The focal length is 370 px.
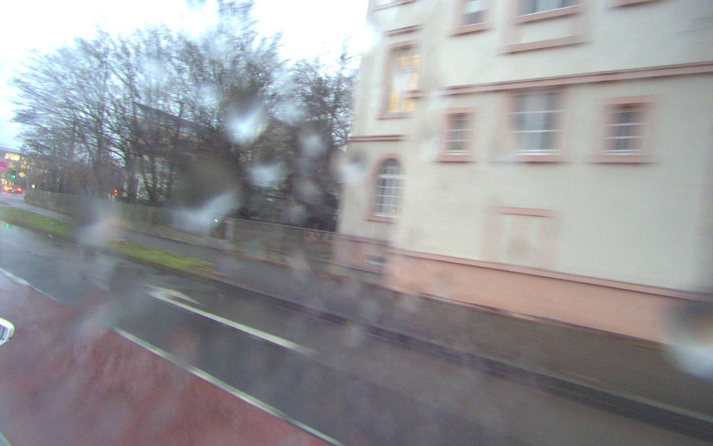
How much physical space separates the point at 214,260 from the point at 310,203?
8658mm

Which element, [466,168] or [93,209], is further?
[93,209]

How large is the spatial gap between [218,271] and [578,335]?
26.9 ft

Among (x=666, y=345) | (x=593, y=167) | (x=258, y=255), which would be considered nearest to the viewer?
(x=666, y=345)

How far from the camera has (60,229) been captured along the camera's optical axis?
14949 millimetres

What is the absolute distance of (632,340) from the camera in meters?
6.55

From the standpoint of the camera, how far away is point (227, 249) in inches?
526

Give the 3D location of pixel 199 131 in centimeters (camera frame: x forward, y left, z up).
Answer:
(1433, 622, 381)

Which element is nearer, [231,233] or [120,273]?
[120,273]

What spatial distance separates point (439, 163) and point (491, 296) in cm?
315

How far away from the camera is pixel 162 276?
8.79 meters

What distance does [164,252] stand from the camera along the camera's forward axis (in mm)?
11621

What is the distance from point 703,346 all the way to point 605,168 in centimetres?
328

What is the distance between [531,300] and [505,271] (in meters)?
0.73

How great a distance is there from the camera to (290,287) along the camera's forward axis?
327 inches

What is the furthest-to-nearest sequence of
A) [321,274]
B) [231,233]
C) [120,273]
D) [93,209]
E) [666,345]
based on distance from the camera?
[93,209] > [231,233] > [321,274] > [120,273] > [666,345]

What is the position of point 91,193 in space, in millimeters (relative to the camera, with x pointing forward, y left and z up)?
(25745, 18720, 2679)

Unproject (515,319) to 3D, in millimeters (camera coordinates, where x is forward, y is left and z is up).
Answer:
(7491, -3220, -1699)

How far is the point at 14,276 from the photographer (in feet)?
21.7

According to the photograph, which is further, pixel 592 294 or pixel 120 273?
pixel 120 273

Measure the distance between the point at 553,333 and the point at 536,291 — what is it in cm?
88

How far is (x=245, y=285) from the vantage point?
25.8ft

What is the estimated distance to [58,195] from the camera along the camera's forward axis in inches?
1083
